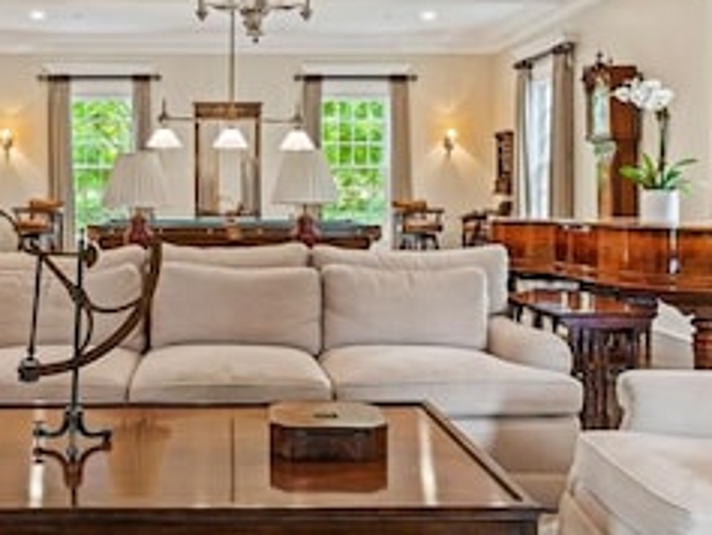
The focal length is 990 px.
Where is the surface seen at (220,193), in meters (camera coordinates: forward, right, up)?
(11.54, -1.61, 0.87)

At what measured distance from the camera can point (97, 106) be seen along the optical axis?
1139 cm

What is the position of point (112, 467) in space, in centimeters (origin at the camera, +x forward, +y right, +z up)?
(229, -57, -46)

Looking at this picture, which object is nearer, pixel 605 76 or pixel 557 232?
pixel 557 232

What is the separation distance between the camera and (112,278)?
3.94m

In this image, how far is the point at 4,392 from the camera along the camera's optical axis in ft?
11.2

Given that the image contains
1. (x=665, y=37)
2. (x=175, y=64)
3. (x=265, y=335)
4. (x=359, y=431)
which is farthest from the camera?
(x=175, y=64)

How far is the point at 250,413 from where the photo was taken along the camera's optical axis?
2.89 m

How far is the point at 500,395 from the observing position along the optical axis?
11.9 feet

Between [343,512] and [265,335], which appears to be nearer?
[343,512]

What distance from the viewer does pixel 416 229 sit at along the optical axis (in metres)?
10.3

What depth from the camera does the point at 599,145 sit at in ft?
25.4

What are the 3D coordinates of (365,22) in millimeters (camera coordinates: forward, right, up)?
(10711, 78, 2661)

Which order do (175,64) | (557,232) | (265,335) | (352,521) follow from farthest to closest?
(175,64), (557,232), (265,335), (352,521)

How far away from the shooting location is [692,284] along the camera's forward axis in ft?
15.8

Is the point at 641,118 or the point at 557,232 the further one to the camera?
the point at 641,118

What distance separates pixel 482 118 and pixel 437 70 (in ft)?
2.56

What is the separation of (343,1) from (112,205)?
4.27 meters

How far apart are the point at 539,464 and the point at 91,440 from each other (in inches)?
68.4

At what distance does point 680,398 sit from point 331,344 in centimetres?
156

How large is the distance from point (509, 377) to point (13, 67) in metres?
9.21

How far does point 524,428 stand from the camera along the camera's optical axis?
11.9ft

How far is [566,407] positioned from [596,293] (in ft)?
5.84
